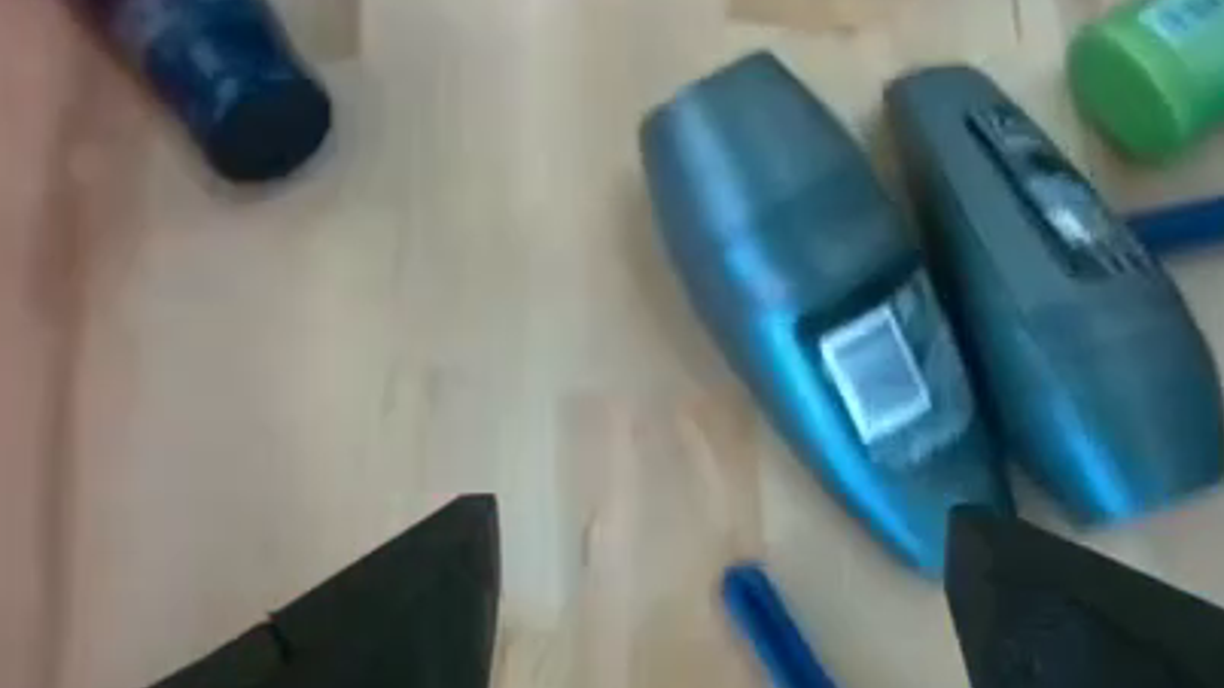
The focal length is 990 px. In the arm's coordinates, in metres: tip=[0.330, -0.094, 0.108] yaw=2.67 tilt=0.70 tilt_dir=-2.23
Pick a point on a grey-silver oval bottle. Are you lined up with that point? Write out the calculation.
Grey-silver oval bottle: pixel (799, 263)
Going straight down, the gripper lands at: (607, 625)
Error right in the image ≈ 0.033 m
Error up in the image ≈ 0.066 m
Image right, in the arm's axes = (cos(yaw), sin(yaw)) = (cos(2.67), sin(2.67)) = (-0.891, 0.454)
Image up, in the arm's axes = (-sin(yaw), cos(yaw)) = (-0.454, -0.891)
Move = error right × image right + error up × image up = 0.033 × (-0.891, 0.454) + 0.066 × (-0.454, -0.891) = (-0.059, -0.044) m
Goal = tip + move = (0.330, -0.094) + (-0.059, -0.044) = (0.271, -0.138) m
Distance to move = √((-0.059)² + (-0.044)²) = 0.074 m
Lined up (within 0.02 m)? 0.074 ≥ 0.02, so no
